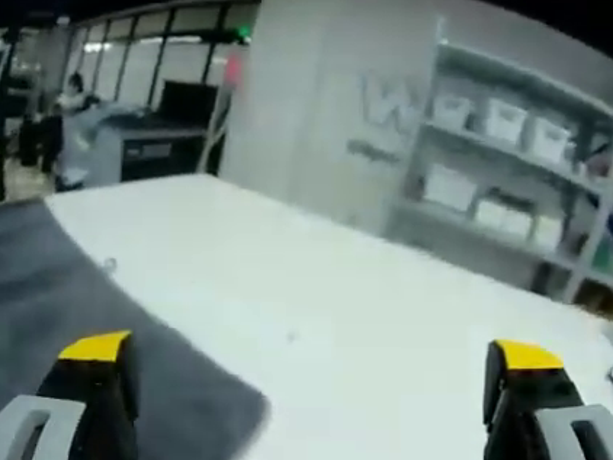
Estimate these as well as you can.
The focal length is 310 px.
Give me the difference in range between pixel column 530, row 286 and pixel column 292, row 348, the first being farther. Give it in feet. Format: JSON
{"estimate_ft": 5.7}

Does pixel column 283, row 171 appear deeper in the image than pixel column 254, row 391? Format: JSON
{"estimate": true}

Report the depth value at pixel column 510, row 176. Give it in feet. Format: JSON
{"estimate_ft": 6.9}

distance from camera to pixel column 337, row 279? Give it in feet. Format: JSON
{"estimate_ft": 2.1}

